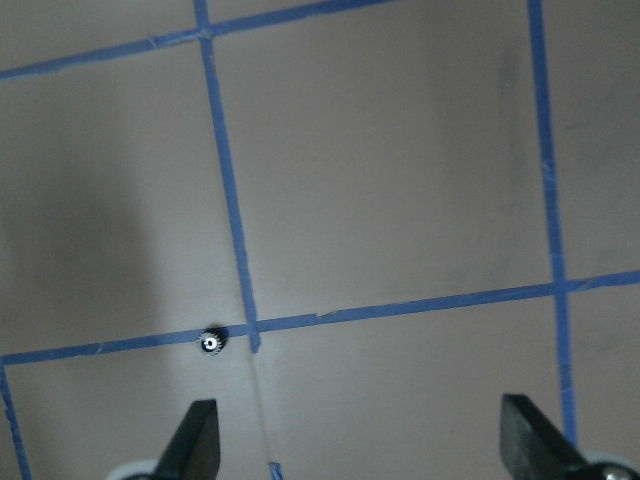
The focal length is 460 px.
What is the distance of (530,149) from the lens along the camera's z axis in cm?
35.0

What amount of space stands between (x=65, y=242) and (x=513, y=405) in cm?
38.0

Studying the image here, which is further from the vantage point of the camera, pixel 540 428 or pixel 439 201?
pixel 439 201

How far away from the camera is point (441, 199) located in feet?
1.185

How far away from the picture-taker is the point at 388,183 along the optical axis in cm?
36.3

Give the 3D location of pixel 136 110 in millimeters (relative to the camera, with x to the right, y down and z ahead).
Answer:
(-149, -106, 374)

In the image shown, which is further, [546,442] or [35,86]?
[35,86]

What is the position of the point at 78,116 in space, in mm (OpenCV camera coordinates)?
(-198, -102, 379)

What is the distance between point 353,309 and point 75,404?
0.264m

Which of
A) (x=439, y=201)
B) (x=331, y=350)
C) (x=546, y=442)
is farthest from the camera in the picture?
(x=331, y=350)

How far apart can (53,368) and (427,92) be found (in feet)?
1.292

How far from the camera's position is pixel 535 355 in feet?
1.218

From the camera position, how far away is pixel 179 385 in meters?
0.403

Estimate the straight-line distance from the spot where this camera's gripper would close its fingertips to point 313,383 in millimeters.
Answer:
240

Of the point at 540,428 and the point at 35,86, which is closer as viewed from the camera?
the point at 540,428

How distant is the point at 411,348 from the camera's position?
380 millimetres

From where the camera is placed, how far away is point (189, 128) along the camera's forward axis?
0.372 m

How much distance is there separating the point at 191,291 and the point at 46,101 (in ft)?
0.642

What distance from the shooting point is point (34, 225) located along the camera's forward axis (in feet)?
1.294

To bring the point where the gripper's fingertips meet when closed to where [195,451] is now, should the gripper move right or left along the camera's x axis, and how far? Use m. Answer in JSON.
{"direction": "left", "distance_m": 0.045}

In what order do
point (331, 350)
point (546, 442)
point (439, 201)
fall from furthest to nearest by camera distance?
1. point (331, 350)
2. point (439, 201)
3. point (546, 442)

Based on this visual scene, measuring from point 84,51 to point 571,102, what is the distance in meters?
0.379

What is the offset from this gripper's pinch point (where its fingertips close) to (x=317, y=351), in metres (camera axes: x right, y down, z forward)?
(-0.015, 0.034, 0.227)

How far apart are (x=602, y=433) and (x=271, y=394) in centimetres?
27.3

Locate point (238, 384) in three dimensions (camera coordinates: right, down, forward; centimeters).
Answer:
(-7.1, 12.3, 39.8)

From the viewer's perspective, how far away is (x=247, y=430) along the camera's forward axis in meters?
0.404

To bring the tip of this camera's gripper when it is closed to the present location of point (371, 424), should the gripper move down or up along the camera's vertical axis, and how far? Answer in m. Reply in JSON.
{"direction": "down", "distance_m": 0.097}
